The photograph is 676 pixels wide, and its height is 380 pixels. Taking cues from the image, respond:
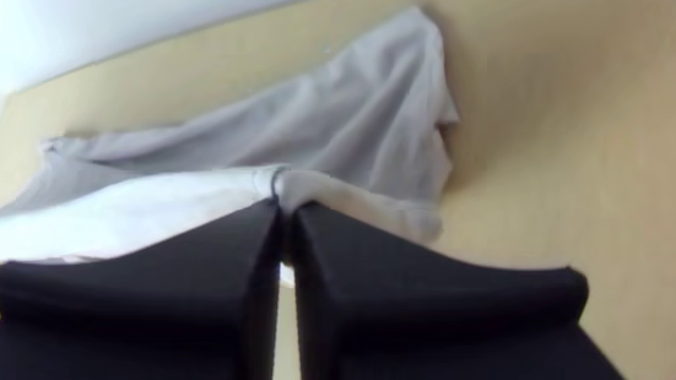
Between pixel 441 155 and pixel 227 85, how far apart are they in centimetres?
26.6

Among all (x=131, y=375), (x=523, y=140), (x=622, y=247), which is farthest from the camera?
(x=523, y=140)

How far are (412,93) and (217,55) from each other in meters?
0.26

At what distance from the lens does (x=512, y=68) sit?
35.9 cm

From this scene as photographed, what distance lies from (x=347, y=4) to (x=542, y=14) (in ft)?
0.72

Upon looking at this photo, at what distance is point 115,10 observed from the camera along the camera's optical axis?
499 millimetres

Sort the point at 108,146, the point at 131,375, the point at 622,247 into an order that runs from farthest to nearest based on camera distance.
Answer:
the point at 108,146 > the point at 622,247 > the point at 131,375

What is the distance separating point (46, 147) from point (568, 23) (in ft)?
2.45

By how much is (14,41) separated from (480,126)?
0.74 meters

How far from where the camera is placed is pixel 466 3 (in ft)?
1.28

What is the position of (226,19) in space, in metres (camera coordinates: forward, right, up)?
(0.531, -0.153, 0.233)

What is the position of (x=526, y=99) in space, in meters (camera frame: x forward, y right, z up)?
(0.347, 0.172, 0.073)

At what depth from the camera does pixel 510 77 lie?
357mm

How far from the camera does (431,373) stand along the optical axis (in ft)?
0.13

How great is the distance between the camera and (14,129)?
0.66 m

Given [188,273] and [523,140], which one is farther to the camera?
[523,140]

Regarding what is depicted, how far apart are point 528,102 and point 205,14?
0.43m

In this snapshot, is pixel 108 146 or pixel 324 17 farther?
pixel 108 146

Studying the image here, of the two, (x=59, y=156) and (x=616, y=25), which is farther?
(x=59, y=156)

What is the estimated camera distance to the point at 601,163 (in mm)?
310

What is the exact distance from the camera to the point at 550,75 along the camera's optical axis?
0.34 meters

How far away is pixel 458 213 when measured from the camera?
13.73 inches

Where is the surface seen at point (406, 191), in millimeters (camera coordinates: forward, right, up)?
(355, 58, -3)
